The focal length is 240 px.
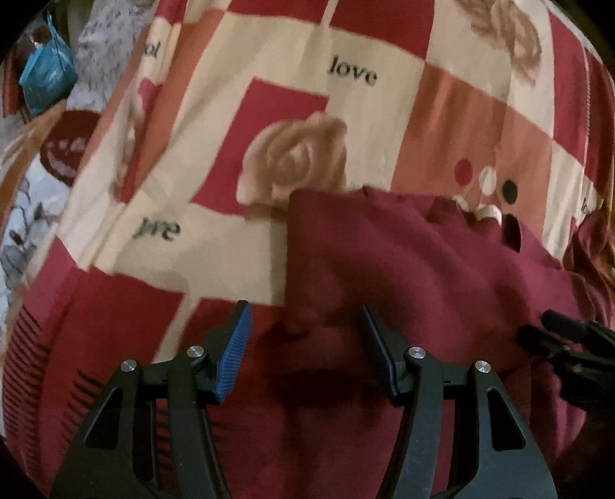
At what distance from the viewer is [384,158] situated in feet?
0.755

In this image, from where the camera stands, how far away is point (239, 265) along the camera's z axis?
6.26 inches

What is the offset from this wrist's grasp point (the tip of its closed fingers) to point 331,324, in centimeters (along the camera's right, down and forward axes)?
(1.4, 0.2, -1.3)

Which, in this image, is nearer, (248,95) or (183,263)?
(183,263)

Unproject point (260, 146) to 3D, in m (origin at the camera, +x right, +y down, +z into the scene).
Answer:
(-0.043, -0.102, 0.211)

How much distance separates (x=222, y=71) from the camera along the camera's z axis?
0.192 meters

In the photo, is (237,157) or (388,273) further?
(237,157)

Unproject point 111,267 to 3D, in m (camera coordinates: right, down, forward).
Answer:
(-0.153, 0.012, 0.142)

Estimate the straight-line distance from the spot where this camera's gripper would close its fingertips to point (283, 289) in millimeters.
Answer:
25

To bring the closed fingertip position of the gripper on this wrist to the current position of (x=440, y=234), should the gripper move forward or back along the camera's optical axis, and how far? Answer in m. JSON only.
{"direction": "forward", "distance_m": 0.035}

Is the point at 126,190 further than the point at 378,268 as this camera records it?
Yes

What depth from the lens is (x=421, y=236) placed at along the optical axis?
15.4cm

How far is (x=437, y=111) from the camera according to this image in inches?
8.08

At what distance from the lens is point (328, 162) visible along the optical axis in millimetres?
223

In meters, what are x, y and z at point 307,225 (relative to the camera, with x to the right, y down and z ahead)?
(0.002, -0.018, 0.159)

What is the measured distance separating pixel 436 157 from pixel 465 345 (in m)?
0.206

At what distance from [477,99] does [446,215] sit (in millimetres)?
173

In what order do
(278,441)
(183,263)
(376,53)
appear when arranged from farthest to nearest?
(376,53) → (183,263) → (278,441)

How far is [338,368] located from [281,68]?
274 mm

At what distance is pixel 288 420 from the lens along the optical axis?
94 mm

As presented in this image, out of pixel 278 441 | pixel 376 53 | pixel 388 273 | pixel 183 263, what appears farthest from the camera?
pixel 376 53

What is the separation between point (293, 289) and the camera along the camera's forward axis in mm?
131

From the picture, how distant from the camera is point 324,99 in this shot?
8.29 inches

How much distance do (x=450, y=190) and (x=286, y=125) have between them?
0.646 feet

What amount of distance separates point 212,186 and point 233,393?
171 mm

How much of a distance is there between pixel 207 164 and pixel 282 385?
0.197 meters

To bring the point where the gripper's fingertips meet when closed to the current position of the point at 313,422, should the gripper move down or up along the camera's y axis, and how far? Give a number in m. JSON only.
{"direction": "down", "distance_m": 0.047}
